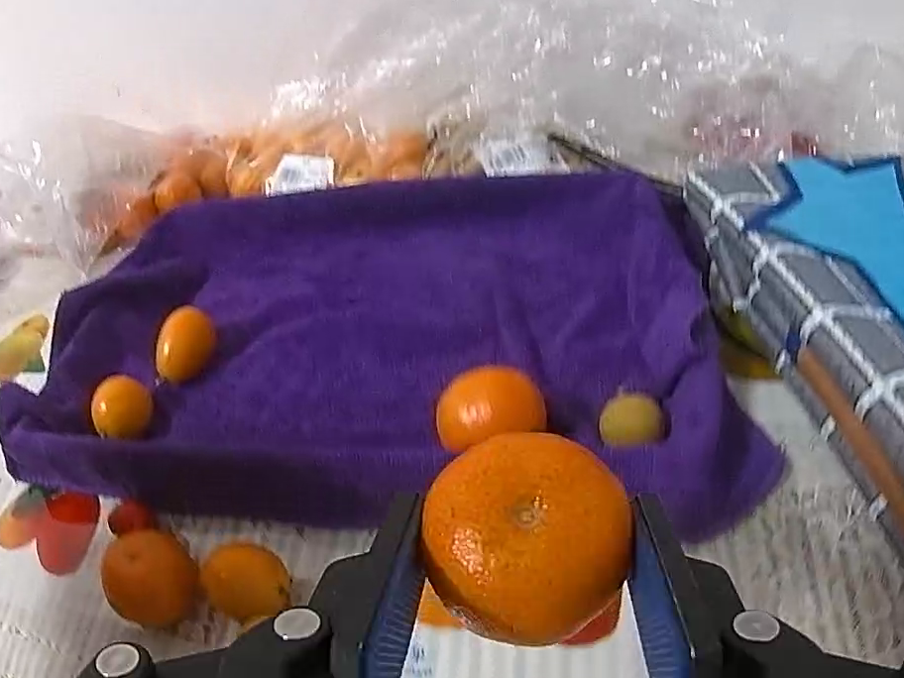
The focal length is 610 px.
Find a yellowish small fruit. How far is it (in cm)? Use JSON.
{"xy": [632, 421], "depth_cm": 23.5}
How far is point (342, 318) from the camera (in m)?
0.321
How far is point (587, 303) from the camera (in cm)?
31.7
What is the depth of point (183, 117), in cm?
47.9
